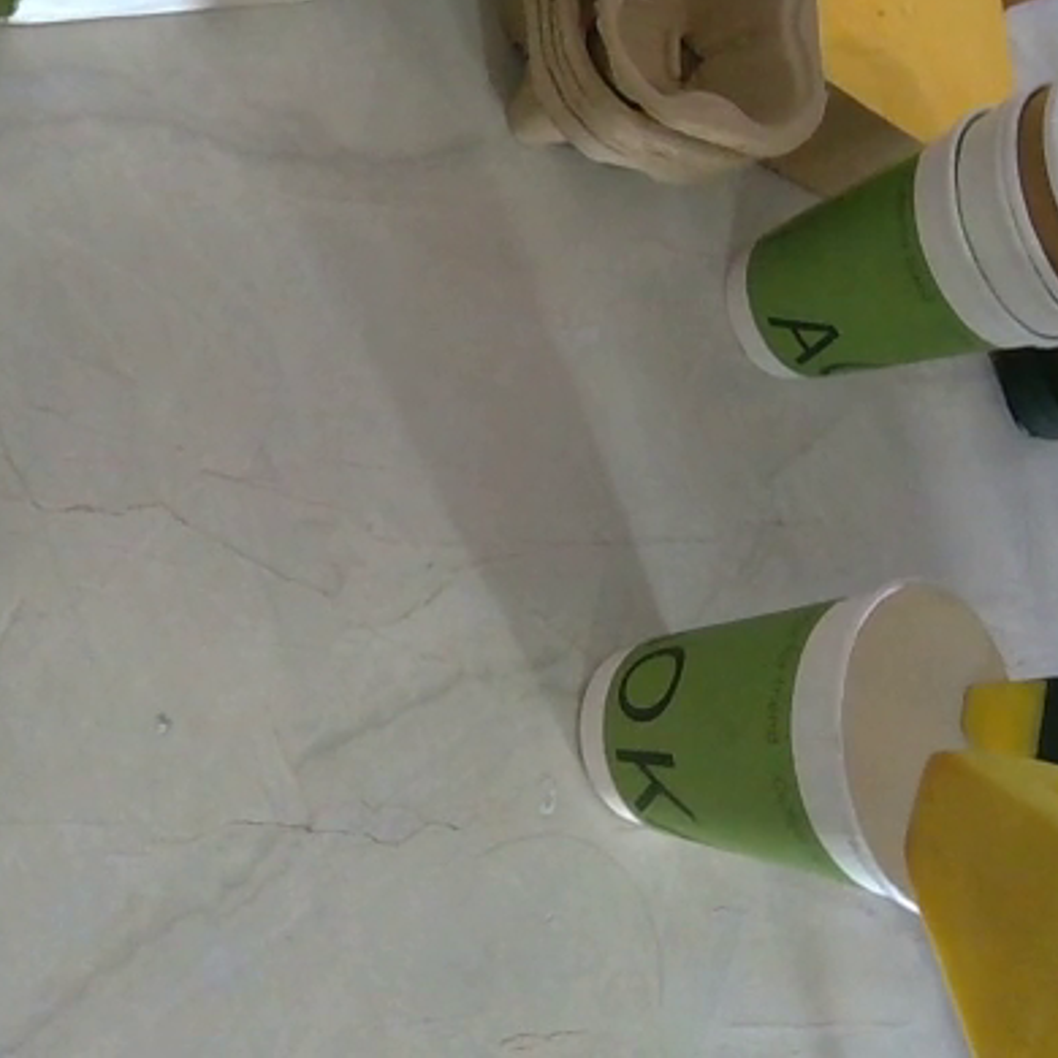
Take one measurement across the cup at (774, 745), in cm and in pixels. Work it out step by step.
True size ≈ 7.2 cm
Edges: (742, 853), (817, 606)
Size in the image = sqrt((817 - 742)^2 + (853 - 606)^2) = 258 px
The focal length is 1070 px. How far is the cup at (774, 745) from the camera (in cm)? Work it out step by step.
Distance = focal length * true size / size in the image = 1070 * 7.2 / 258 = 29.9 cm
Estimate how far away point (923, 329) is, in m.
0.378
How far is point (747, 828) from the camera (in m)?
0.292
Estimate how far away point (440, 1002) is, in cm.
31.8
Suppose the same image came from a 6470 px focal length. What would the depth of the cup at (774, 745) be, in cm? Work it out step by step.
Distance = focal length * true size / size in the image = 6470 * 7.2 / 258 = 180.6 cm
